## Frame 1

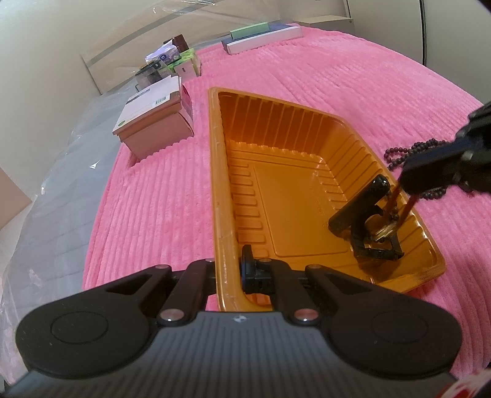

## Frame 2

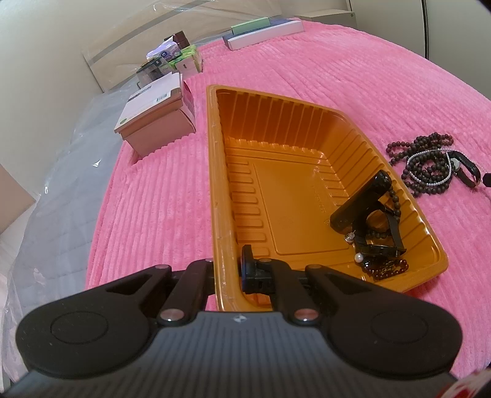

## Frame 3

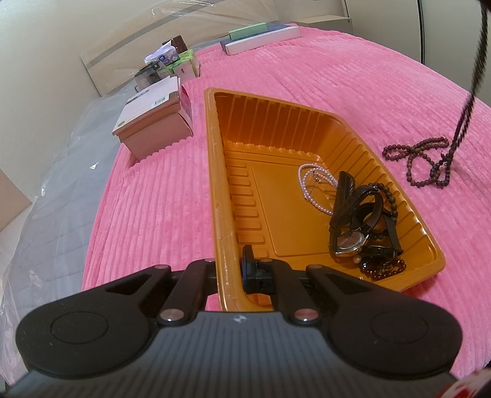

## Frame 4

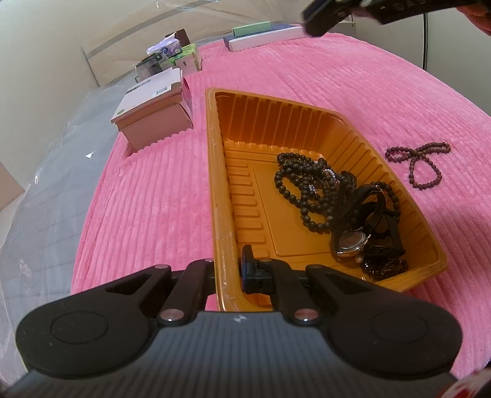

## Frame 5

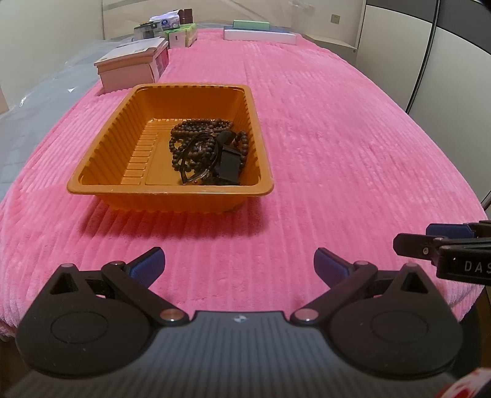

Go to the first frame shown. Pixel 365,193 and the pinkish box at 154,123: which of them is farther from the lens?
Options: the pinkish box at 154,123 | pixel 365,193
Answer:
the pinkish box at 154,123
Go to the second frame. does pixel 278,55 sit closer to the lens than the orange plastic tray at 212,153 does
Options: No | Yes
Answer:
No
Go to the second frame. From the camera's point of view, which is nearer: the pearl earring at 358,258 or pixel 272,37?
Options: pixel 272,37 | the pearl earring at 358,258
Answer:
the pearl earring at 358,258
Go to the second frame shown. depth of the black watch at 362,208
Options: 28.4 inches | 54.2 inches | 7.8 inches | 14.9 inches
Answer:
7.8 inches
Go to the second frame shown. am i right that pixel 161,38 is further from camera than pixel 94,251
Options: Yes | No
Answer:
Yes
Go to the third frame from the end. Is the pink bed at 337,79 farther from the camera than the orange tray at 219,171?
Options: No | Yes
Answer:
Yes
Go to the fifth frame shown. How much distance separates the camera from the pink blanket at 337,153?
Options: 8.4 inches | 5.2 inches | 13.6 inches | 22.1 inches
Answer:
13.6 inches
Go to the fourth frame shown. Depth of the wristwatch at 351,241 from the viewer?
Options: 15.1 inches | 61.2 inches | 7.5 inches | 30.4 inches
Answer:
7.5 inches
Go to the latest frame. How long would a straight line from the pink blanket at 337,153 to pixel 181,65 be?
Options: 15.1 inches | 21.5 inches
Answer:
21.5 inches
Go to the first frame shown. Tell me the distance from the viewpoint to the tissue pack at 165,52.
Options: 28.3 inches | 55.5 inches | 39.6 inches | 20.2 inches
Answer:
28.3 inches
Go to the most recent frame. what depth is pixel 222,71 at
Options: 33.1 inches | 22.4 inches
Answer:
22.4 inches
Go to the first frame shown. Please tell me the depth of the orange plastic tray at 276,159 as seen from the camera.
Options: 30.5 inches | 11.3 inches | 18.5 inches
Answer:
11.3 inches
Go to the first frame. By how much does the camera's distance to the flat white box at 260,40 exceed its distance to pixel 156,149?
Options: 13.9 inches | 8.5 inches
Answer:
13.9 inches
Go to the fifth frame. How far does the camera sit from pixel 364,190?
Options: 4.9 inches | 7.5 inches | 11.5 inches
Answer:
11.5 inches
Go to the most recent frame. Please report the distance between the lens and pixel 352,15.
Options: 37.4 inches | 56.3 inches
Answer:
56.3 inches
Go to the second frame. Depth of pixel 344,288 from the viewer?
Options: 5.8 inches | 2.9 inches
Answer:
2.9 inches
